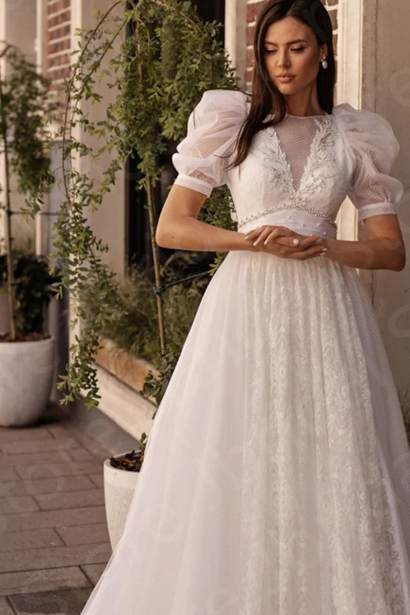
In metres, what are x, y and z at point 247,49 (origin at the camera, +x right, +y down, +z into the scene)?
(0.17, -1.00, 4.69)

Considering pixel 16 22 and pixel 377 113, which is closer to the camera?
pixel 377 113

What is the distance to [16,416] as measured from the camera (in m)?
6.98

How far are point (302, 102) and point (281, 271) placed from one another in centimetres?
46

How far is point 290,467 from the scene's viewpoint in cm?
288

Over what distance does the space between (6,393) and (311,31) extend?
4.29m

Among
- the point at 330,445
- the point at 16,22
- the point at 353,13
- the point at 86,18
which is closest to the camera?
the point at 330,445

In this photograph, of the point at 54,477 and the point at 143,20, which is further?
the point at 54,477

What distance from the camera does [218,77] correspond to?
4011 millimetres

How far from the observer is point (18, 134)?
7030mm

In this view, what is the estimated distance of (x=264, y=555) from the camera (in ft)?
9.35

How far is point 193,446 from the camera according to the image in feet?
9.77

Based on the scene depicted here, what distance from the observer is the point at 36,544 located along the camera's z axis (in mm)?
4791

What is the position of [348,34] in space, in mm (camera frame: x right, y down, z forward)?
(453, -861, 3829)

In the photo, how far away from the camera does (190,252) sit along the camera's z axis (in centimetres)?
657

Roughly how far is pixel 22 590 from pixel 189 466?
155cm

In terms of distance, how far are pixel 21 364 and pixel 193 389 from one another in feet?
13.1

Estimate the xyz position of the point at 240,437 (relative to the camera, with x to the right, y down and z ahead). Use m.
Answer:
(0.09, 0.32, 2.95)

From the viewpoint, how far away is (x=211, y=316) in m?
3.07

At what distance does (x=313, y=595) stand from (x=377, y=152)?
1138 mm

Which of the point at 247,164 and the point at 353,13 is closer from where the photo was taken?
the point at 247,164

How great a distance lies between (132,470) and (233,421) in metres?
1.45

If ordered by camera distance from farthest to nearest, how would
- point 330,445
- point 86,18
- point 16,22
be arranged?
point 16,22
point 86,18
point 330,445
